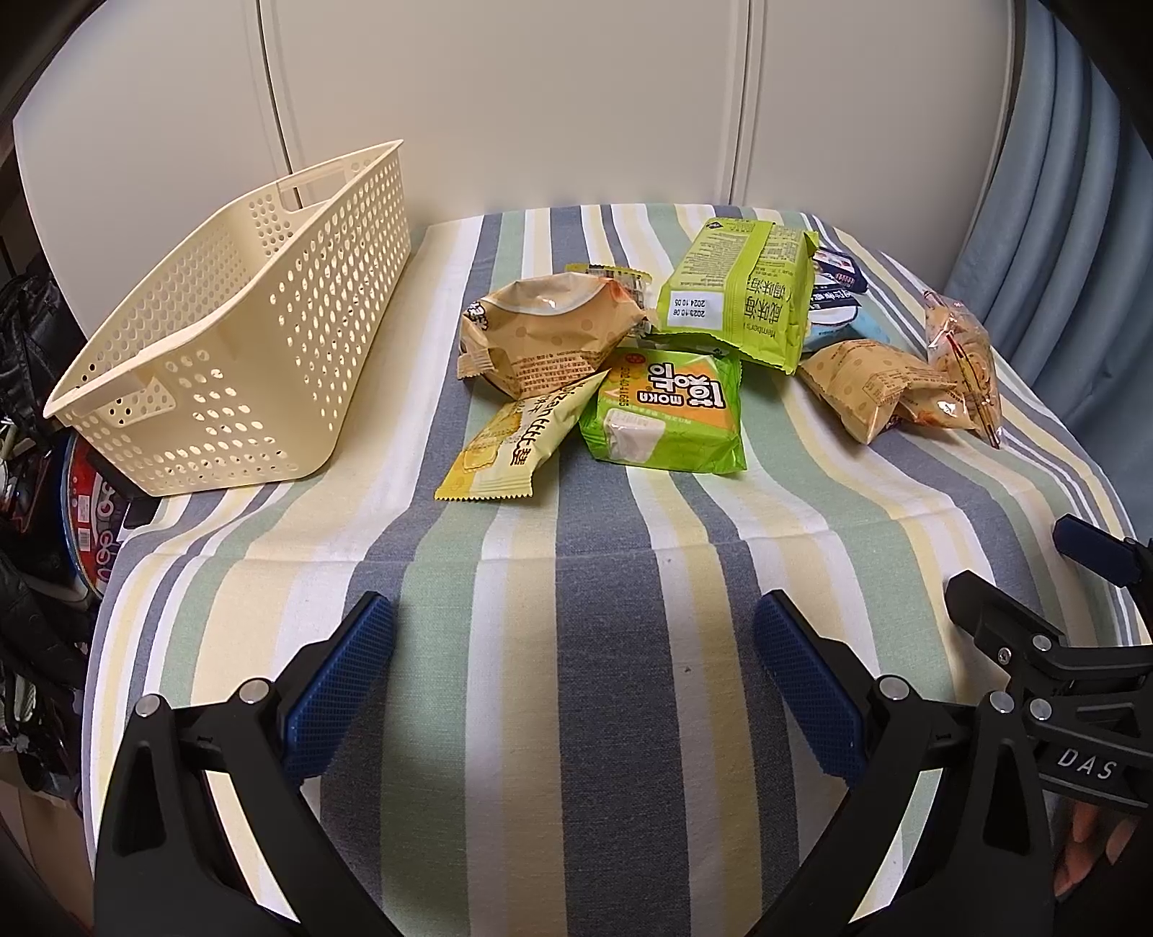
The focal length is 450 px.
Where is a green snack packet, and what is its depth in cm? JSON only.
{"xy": [662, 408], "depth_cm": 18.1}
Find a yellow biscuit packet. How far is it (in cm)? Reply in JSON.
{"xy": [498, 463], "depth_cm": 16.8}
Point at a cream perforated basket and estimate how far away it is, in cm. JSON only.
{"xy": [222, 375], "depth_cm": 12.9}
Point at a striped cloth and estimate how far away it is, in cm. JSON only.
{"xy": [574, 749], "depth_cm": 9.6}
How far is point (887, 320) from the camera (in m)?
0.277
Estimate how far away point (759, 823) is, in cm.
8.0
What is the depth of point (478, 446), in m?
0.183
